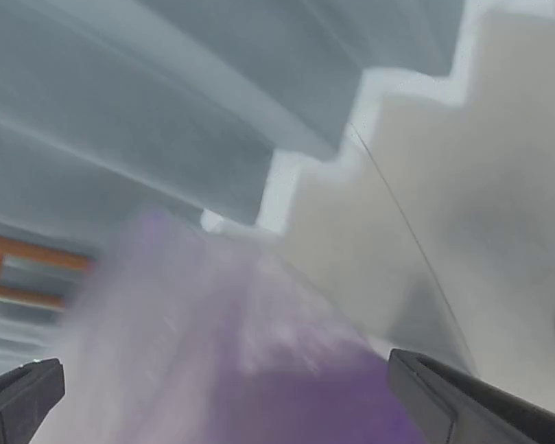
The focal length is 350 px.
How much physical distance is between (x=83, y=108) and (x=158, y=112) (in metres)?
0.100

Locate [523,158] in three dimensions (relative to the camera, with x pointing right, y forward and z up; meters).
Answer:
(0.304, 0.389, 0.071)

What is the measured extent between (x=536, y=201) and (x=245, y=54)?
37.3 centimetres

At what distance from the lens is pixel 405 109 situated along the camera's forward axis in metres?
0.506

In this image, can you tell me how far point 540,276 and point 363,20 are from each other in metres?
0.363

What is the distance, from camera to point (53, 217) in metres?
0.477

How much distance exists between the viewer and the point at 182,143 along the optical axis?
46.1cm

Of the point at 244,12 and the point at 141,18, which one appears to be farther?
the point at 244,12

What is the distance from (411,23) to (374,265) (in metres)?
0.310

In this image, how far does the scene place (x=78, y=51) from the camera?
13.13 inches

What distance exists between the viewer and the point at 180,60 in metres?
0.336

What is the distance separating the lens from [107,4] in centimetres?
25.1

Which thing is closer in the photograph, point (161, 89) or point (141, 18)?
point (141, 18)

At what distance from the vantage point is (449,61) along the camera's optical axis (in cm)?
41.3

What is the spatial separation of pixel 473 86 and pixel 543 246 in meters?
0.231

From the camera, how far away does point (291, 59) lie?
1.306 feet

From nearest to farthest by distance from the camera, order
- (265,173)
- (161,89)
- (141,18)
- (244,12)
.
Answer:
(141,18), (244,12), (161,89), (265,173)

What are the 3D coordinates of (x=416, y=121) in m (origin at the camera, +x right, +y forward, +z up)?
(0.205, 0.491, 0.143)

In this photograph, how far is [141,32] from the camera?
0.955 ft

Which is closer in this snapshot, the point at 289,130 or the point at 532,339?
the point at 532,339

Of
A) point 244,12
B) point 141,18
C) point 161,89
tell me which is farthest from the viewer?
point 161,89

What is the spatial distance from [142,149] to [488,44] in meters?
0.505

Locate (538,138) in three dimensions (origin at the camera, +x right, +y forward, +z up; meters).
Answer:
(0.324, 0.380, 0.094)
